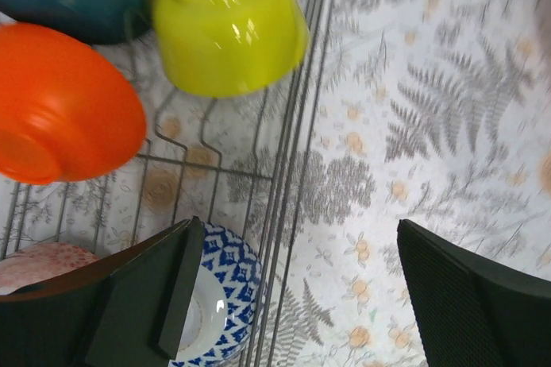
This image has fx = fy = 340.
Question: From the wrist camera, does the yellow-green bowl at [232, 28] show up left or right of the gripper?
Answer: I'm going with left.

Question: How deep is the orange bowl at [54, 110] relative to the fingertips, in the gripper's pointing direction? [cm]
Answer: 7.4 cm along the approach axis.

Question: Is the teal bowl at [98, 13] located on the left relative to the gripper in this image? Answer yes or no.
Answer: yes

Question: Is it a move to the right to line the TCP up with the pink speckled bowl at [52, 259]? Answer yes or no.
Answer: no

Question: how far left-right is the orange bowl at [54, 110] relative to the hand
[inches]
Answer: It comes to 5.6 in left.

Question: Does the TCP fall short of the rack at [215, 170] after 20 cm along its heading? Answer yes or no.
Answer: no

